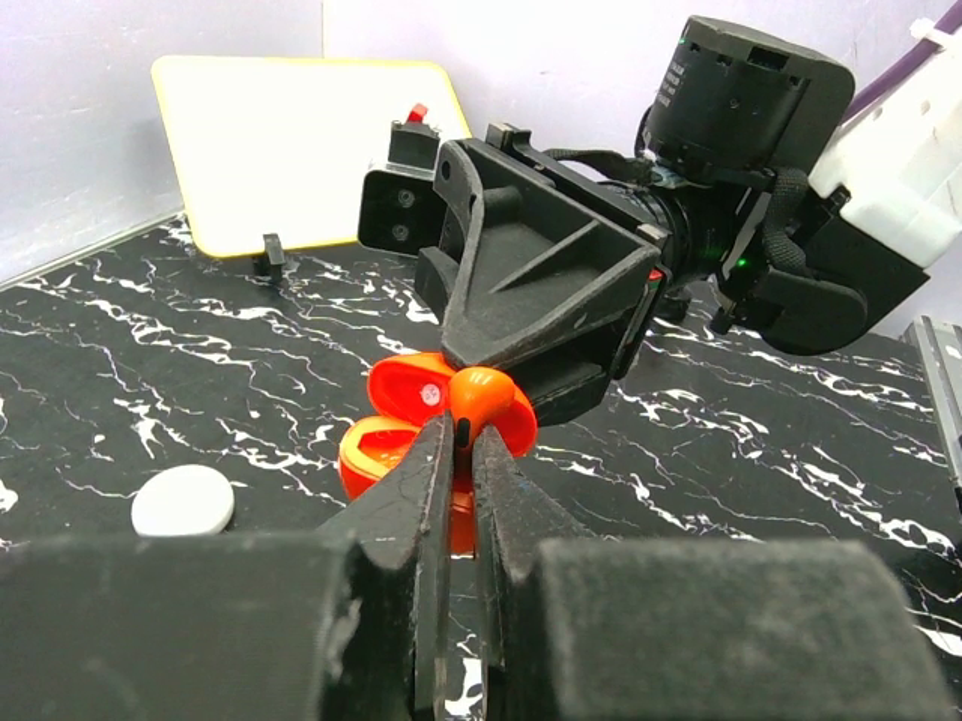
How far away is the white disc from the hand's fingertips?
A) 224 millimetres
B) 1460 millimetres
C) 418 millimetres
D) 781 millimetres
A)
